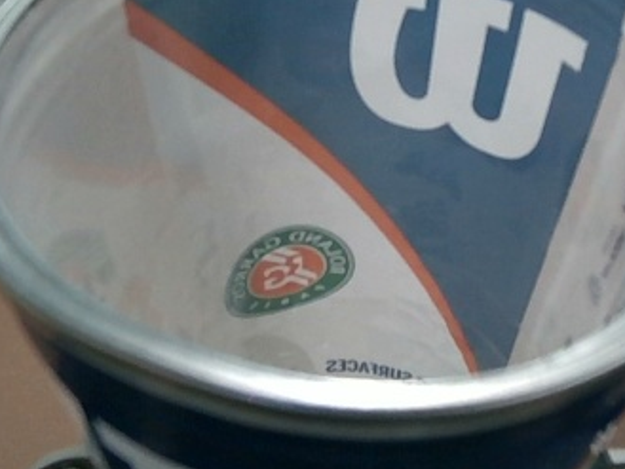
How would you describe where the can at pixel [346, 158] is, relative to the fingers, on all three gripper axes? Report lengths in centimetres.
left 0.2 centimeters / up 6.2 centimeters / back 2.0 centimeters
